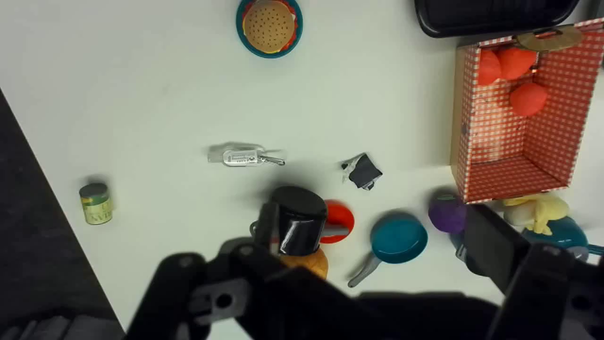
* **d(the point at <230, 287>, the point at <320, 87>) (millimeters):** 494
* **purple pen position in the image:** No purple pen visible.
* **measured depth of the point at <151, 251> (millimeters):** 717
